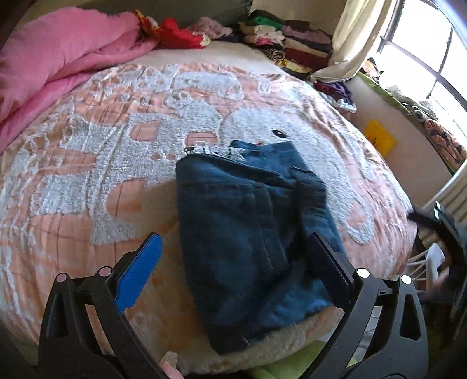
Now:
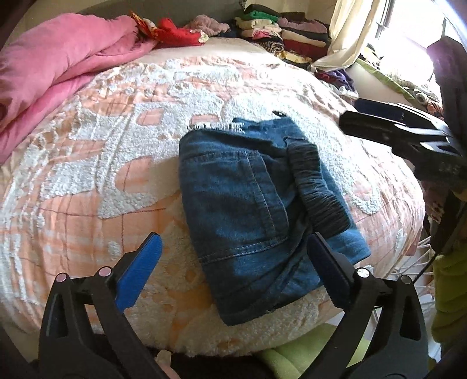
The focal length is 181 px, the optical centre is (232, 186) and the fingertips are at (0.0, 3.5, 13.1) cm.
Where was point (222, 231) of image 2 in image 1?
[218, 268]
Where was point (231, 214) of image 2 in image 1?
[229, 253]
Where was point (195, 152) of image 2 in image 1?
[194, 181]
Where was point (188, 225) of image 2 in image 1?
[183, 259]
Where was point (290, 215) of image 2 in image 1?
[289, 255]
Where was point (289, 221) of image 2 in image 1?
[288, 262]
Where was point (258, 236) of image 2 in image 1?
[254, 276]
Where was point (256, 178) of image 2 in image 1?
[258, 216]
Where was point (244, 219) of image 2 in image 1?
[242, 259]
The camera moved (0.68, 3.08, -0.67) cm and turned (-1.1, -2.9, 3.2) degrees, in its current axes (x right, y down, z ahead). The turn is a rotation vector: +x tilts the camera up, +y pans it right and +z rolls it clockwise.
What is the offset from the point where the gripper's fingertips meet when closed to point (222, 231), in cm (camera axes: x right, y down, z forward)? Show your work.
In image 1: (218, 268)
Lens distortion: too large to triangulate
Depth by eye: about 13.4 cm
Right of the camera: about -0.8 cm
Down from the camera: about 3.5 cm
Offset = (right, down, depth) - fingertips = (-0.8, 3.5, 13.4) - (0.0, 3.5, 13.1) = (-0.8, 0.0, 0.3) cm
Would the fingertips close on that exact spot? yes
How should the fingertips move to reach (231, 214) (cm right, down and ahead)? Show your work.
In image 1: (229, 253)
Lens distortion: too large to triangulate
Depth by eye: about 14.1 cm
Right of the camera = (x - centre x) * depth / focal length = (231 - 232) * 14.1 / 181 = -0.1 cm
Down from the camera = (y - centre y) * depth / focal length = (214 - 186) * 14.1 / 181 = 2.2 cm
Offset = (right, down, depth) - fingertips = (-0.1, 2.2, 14.1) - (0.0, 3.5, 13.1) = (-0.1, -1.3, 1.0) cm
Would the fingertips close on that exact spot? maybe
